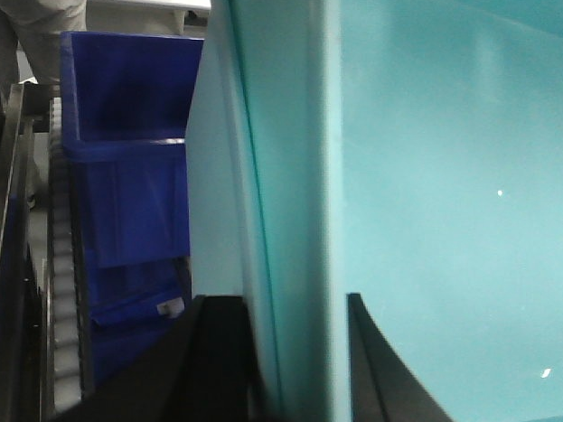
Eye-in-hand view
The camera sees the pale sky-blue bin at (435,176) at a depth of 213 mm.
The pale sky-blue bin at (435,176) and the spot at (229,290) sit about 121 mm from each other.
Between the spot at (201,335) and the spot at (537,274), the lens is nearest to the spot at (201,335).
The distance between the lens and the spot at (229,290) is 143 mm.
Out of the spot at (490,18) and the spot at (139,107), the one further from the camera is the spot at (139,107).
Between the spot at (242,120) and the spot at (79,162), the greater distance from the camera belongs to the spot at (79,162).
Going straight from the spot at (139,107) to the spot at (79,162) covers 396 mm.
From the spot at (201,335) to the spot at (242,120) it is 58 mm.
